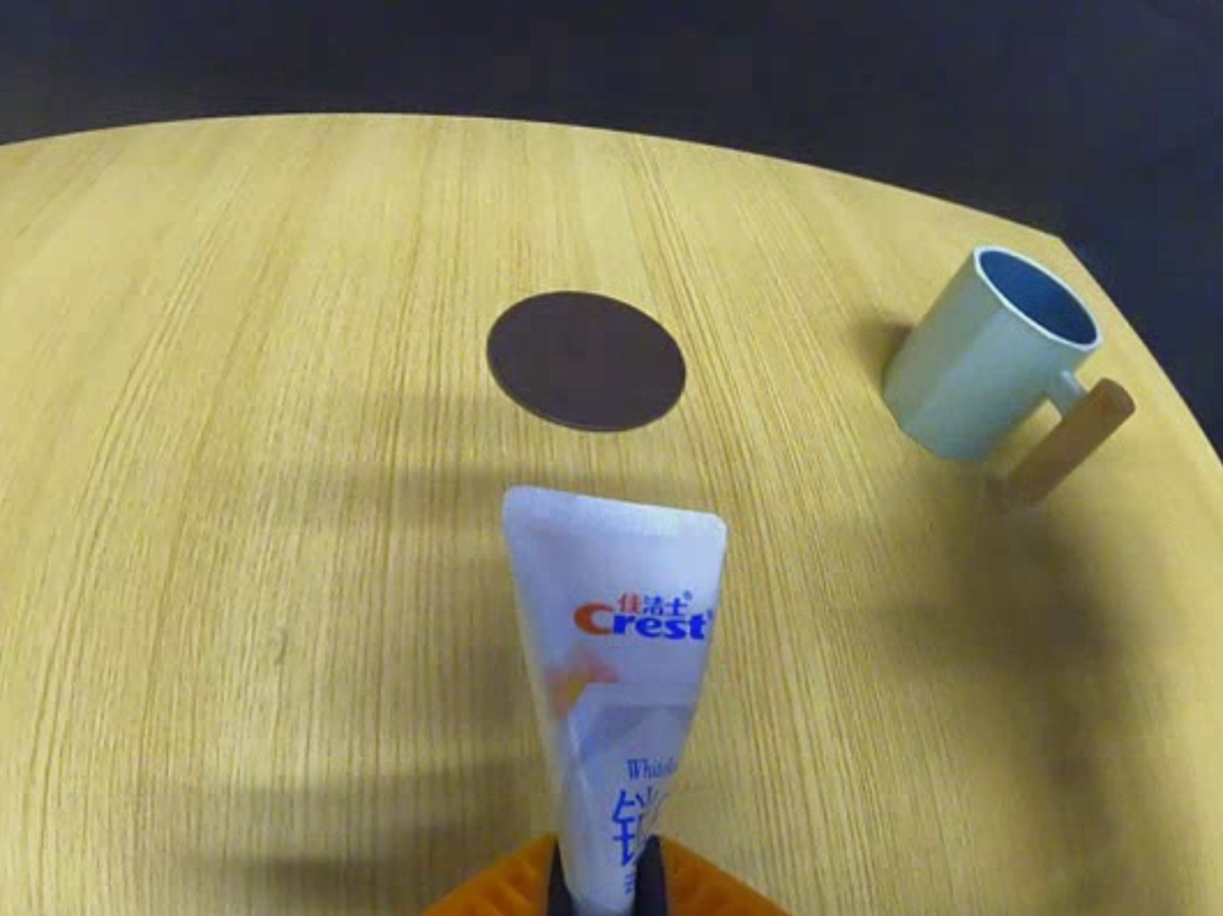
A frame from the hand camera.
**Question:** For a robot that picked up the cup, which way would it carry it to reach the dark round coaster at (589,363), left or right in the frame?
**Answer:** Left

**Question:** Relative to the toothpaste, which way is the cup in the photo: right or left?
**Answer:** Right

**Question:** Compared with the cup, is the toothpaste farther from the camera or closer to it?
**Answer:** Closer

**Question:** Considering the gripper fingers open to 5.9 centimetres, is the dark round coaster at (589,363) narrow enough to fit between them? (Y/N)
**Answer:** N

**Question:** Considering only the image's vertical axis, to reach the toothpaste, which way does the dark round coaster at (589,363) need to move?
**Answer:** Down

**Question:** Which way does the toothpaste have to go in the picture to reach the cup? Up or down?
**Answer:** Up

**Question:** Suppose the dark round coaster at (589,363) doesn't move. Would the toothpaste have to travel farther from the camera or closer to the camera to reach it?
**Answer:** Farther

